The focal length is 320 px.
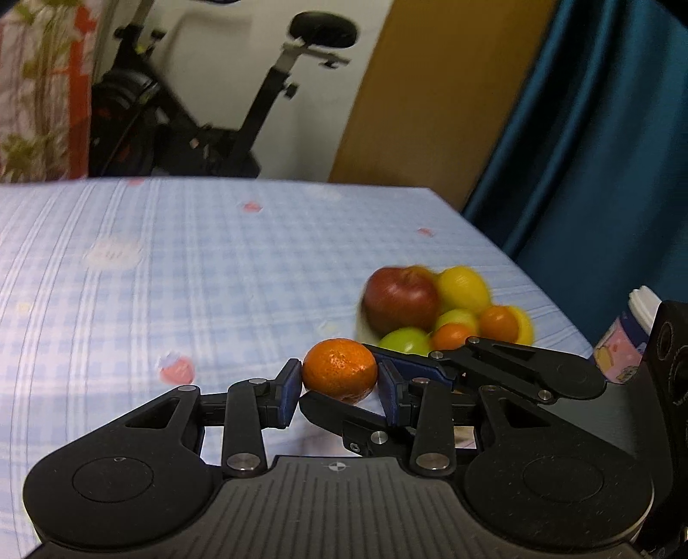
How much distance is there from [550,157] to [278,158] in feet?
3.390

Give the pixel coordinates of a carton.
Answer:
(625, 343)

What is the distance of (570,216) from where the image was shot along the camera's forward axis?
46.4 cm

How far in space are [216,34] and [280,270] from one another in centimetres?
121.2

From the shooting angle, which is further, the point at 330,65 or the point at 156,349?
the point at 330,65

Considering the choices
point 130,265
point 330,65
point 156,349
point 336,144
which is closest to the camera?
point 156,349

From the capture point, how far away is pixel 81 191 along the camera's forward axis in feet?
1.027

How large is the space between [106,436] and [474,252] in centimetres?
51.8

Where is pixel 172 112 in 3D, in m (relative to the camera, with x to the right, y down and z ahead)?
(-0.545, -0.579, 0.838)

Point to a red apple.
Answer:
(400,299)

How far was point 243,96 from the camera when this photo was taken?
1.073 meters

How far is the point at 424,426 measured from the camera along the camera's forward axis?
2.95 inches

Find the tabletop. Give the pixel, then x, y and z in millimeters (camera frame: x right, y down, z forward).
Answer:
(215,274), at (-113, -13, 280)

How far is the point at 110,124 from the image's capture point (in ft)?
2.699

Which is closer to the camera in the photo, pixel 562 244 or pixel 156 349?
pixel 156 349

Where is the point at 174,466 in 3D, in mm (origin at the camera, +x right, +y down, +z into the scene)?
(-35, 38, 55)

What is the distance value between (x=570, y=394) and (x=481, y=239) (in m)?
0.468

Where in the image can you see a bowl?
(360, 328)

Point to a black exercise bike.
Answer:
(193,129)

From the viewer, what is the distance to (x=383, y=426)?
0.358 feet

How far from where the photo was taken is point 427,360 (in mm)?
158

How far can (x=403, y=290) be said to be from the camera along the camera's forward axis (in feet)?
0.814
